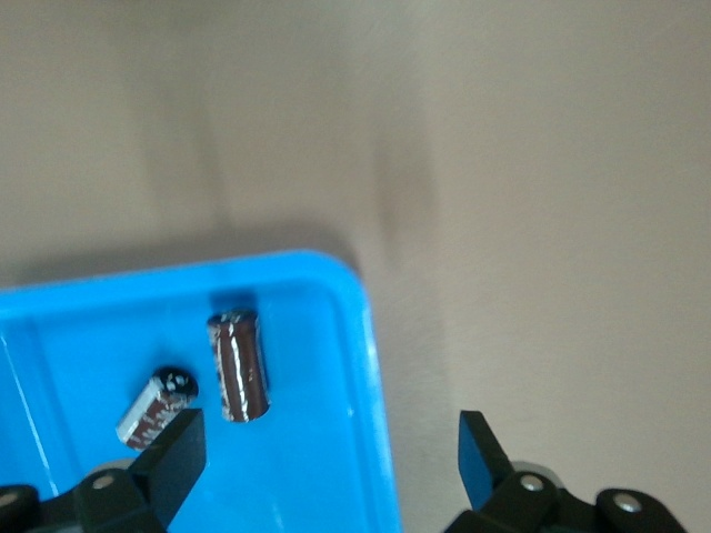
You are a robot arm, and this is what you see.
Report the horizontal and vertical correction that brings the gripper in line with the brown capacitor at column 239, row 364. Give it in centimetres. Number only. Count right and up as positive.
-5.8, 0.2
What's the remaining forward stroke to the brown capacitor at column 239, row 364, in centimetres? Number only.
7.9
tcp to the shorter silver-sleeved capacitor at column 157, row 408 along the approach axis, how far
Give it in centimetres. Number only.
9.7
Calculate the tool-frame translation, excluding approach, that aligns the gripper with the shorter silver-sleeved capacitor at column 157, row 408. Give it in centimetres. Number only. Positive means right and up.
-11.5, -3.1
